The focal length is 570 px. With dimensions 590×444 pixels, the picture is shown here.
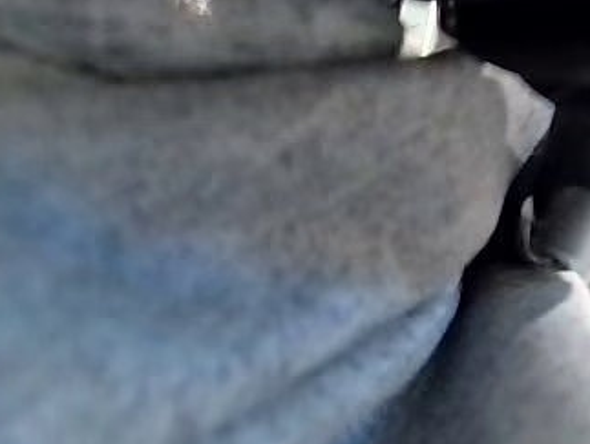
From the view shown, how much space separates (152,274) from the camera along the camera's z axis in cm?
6.2

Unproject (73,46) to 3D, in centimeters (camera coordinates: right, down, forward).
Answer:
(-2.2, -1.8, 6.2)

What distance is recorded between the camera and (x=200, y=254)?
0.064 metres

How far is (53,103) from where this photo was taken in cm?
6.1

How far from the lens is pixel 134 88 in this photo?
0.064 m

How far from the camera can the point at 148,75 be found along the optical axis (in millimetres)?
65

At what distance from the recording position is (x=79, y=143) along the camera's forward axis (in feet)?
0.199

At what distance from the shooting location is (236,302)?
0.064 m

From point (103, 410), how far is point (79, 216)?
0.064 ft

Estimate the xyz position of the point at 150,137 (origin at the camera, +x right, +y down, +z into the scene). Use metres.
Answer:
(-0.015, -0.009, 0.064)

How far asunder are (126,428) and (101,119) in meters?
0.031

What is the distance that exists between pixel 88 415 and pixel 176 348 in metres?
0.010

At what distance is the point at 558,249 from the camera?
81 mm

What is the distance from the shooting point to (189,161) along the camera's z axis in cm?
6.4

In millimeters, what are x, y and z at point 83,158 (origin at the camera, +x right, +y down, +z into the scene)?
(-21, -6, 61)

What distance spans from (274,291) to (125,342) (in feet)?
0.055
